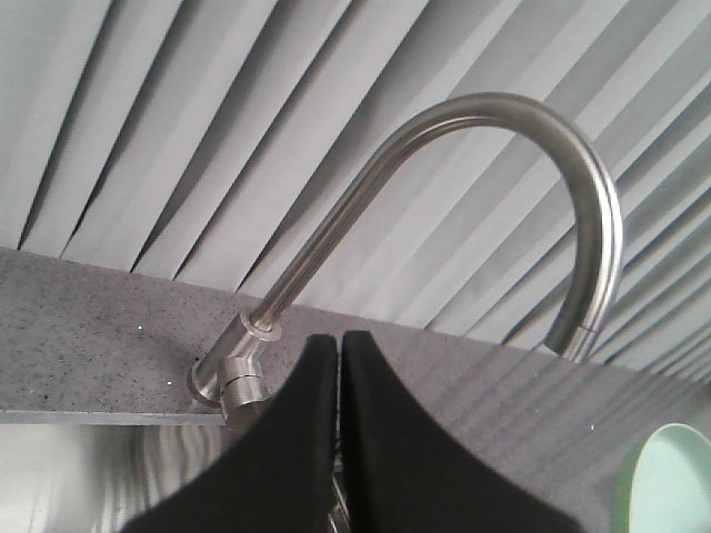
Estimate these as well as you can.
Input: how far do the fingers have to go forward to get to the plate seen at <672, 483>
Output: The forward distance from the fingertips along the tool axis to the plate seen at <672, 483> is 23 cm.
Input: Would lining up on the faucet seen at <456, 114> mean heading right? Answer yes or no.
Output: yes
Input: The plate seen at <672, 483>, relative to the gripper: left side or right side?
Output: The plate seen at <672, 483> is positioned to the gripper's right.
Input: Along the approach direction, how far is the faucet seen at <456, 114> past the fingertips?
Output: In the gripper's forward direction, the gap from the tips to the faucet seen at <456, 114> measures 28 cm.
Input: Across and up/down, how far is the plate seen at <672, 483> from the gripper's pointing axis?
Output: Aligning the claw with the plate seen at <672, 483> in gripper coordinates takes 27 cm right and 27 cm down.
